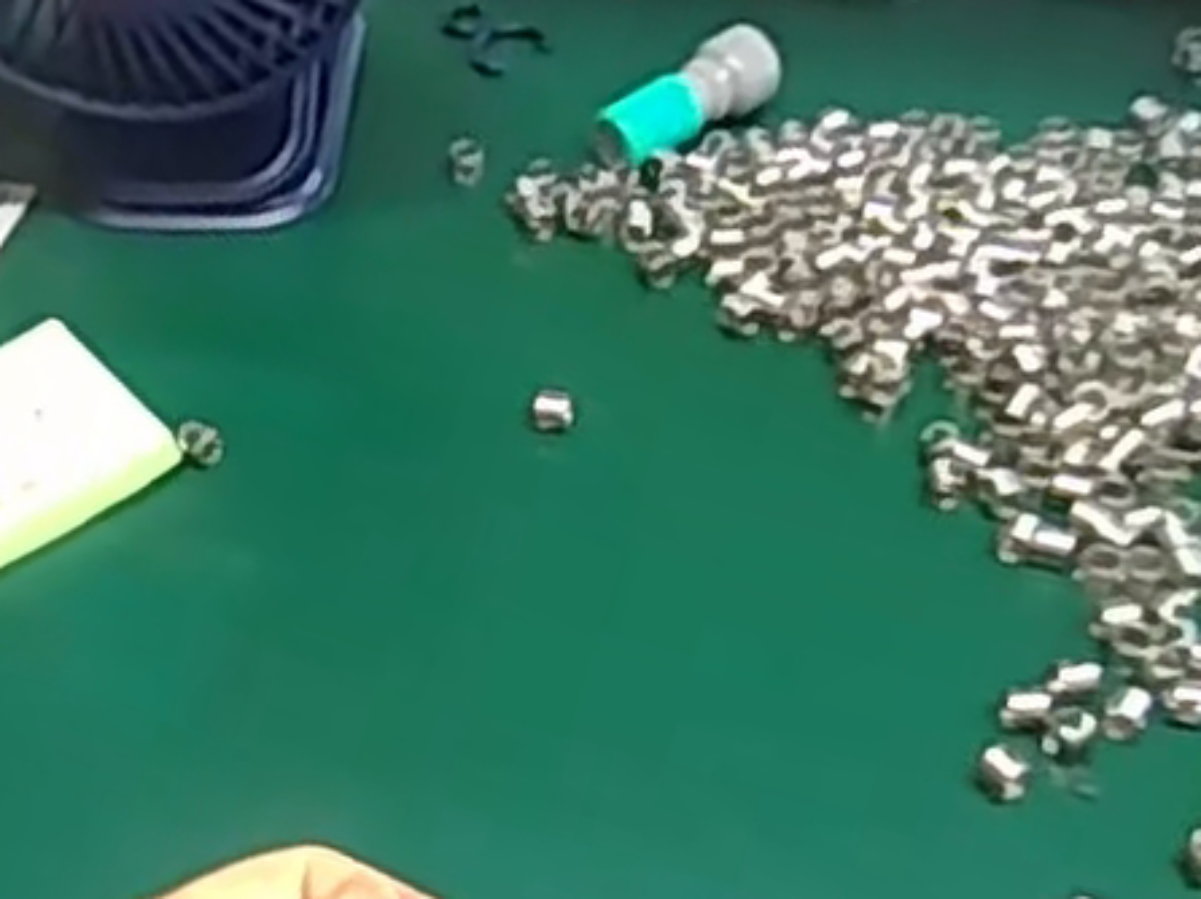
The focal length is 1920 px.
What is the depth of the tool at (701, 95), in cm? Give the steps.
Opposite edges: (603, 148), (777, 48)
Real size across the line of sight: about 6.1 cm
Size in pixels = sqrt((777 - 603)^2 + (148 - 48)^2) = 201 px
Depth = focal length * real size / size in pixels = 1920 * 6.1 / 201 = 58.3 cm
